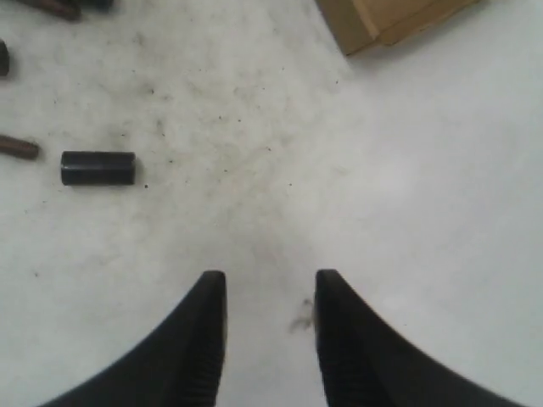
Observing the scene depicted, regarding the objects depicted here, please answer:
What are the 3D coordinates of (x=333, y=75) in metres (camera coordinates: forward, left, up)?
(0.259, -0.039, 0.068)

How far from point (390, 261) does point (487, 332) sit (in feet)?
0.324

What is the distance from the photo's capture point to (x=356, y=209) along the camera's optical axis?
0.874ft

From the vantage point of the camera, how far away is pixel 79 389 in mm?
64

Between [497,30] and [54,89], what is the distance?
28.8 cm

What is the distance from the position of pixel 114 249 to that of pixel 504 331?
27.7cm

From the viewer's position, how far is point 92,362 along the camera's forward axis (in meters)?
0.223

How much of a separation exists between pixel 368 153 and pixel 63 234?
7.20 inches

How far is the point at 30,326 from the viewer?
0.698ft

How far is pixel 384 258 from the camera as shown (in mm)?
274

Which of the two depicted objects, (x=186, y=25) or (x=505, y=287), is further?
(x=505, y=287)

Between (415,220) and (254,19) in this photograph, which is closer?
(254,19)

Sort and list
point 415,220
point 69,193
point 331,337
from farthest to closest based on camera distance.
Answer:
point 415,220
point 69,193
point 331,337

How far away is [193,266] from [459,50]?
227 millimetres

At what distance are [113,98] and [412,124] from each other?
0.186 meters

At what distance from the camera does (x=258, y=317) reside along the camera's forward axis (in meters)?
0.250

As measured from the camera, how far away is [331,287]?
103 millimetres

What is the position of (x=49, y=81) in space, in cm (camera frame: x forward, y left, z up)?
(21.2, 11.2, 5.2)

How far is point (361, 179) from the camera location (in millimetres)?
267

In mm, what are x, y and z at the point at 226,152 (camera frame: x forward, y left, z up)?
(240, 26, 18)

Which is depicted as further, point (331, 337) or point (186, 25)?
point (186, 25)

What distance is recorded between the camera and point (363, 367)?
7.2 cm

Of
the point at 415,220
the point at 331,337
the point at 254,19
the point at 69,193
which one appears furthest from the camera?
the point at 415,220
